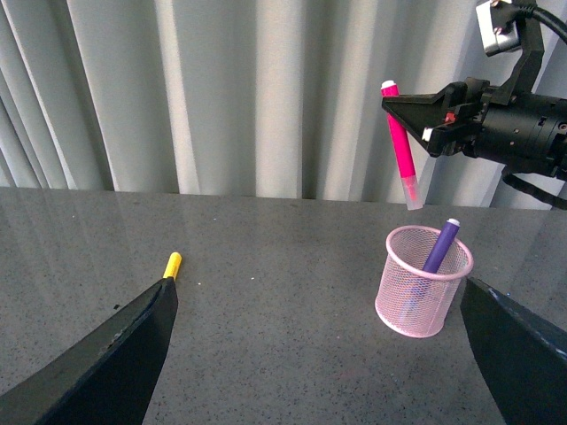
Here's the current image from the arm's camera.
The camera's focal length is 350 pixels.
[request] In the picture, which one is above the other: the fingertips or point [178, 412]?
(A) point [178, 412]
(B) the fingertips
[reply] (B)
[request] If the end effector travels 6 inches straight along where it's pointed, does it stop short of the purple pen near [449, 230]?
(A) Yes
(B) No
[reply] (A)
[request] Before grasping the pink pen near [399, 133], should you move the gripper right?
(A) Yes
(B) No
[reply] (A)
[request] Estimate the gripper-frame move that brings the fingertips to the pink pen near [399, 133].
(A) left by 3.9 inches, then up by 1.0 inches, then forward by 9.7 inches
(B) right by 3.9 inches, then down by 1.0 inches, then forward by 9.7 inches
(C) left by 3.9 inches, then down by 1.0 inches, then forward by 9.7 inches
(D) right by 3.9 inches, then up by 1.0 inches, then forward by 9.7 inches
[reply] (B)
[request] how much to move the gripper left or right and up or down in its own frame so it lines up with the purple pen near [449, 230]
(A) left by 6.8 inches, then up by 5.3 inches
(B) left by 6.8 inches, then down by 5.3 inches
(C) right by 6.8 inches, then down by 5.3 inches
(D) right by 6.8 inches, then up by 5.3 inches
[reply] (C)
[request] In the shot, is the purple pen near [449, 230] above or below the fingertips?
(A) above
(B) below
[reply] (A)
